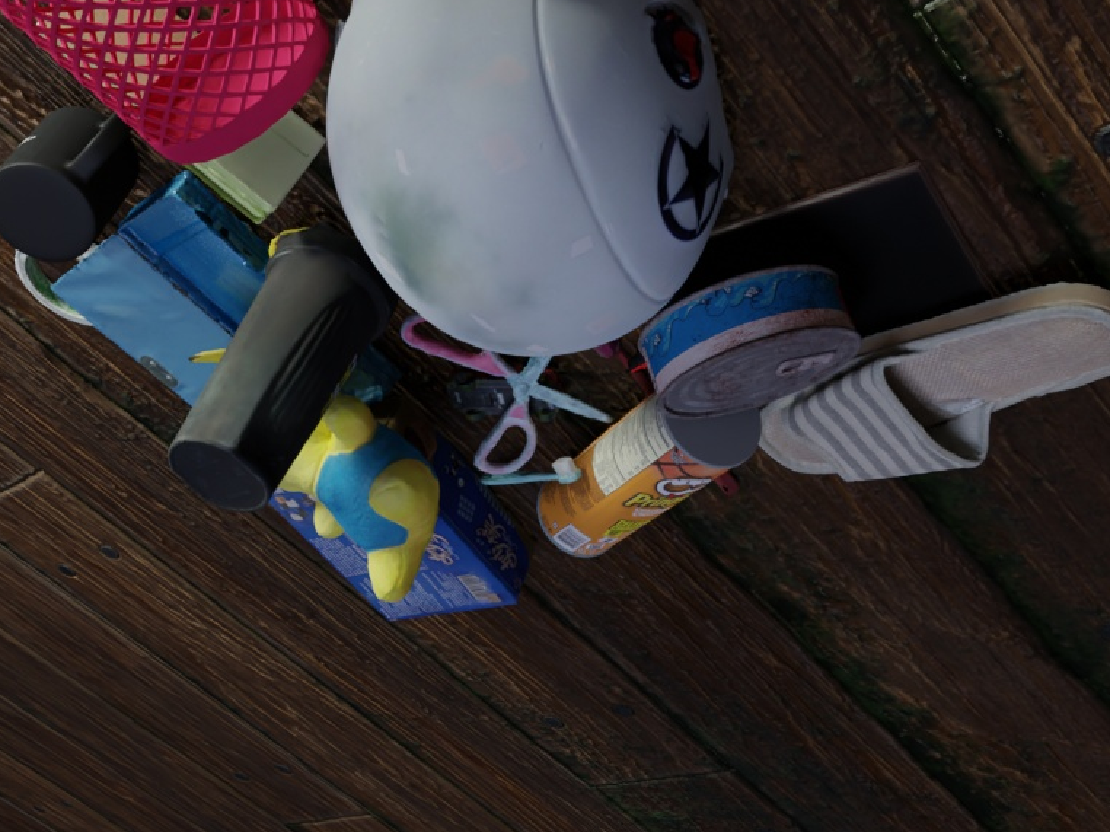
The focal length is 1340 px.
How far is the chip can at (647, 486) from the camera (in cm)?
97.3
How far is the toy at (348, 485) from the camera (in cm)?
100.7
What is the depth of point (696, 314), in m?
0.890
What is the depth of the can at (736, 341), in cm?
82.7
